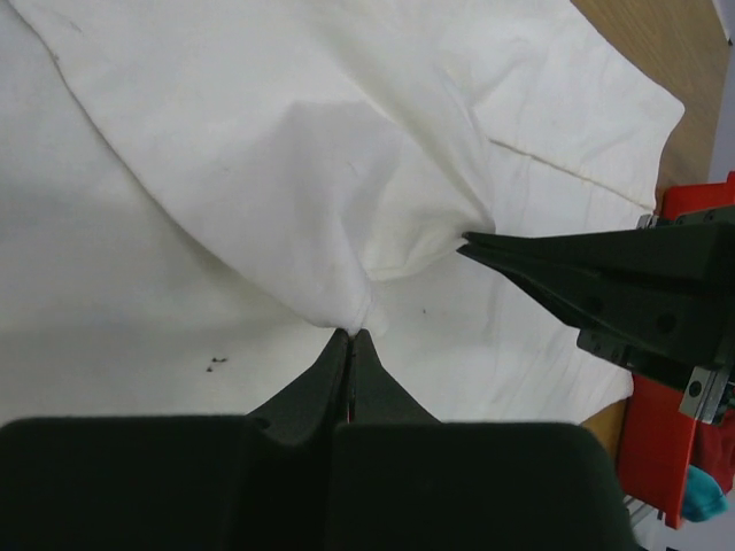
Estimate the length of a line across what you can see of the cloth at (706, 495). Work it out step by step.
Real size ≈ 5.4 cm
Edge pixels: (703, 520), (709, 475)
Apparent size = √((709 − 703)² + (520 − 475)²) = 45 px
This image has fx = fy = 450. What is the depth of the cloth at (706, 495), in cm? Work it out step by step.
Distance from the camera = focal length × real size / apparent size = 450 × 5.4 / 45 = 54.0 cm
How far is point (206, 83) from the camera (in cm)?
16.9
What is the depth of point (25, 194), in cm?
13.7
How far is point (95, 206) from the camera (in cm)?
15.0
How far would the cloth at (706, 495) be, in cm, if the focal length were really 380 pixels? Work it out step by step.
Distance from the camera = focal length × real size / apparent size = 380 × 5.4 / 45 = 45.6 cm
